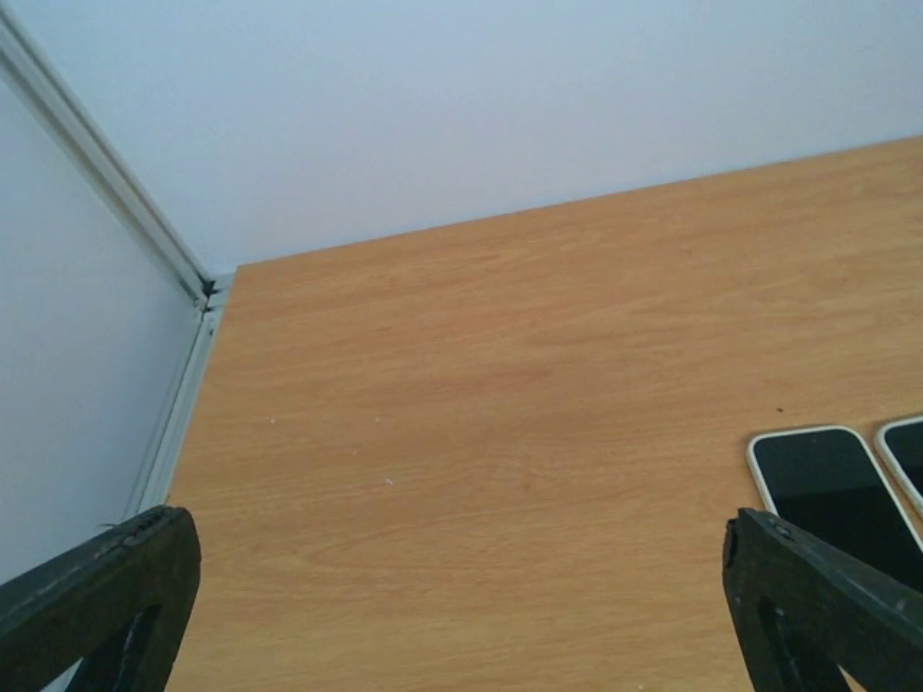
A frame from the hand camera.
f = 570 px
By how much, and which way, is the white phone case at 883,447 off to the side of the gripper?
11.1 inches to the right.

The white phone case at 883,447: still ahead of the fingertips after they advance 5 inches in the direction they face?
Yes.

